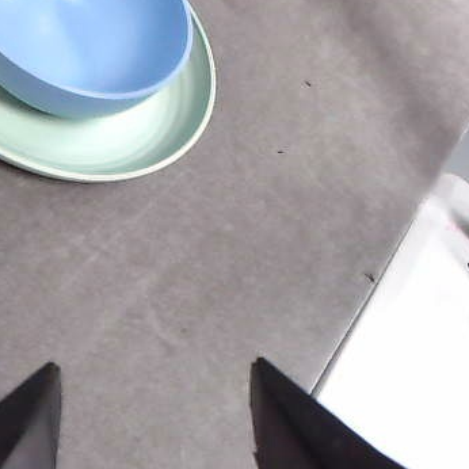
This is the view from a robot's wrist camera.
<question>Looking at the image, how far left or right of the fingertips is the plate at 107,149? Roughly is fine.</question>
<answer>left: 3 centimetres</answer>
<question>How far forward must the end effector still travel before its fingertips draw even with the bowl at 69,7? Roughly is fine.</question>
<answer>32 centimetres</answer>
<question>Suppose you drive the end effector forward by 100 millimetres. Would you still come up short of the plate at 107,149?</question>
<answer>yes</answer>
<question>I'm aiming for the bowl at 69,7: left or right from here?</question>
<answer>left</answer>
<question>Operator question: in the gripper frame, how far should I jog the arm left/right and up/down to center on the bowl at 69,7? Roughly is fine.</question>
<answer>left: 6 centimetres; up: 7 centimetres</answer>
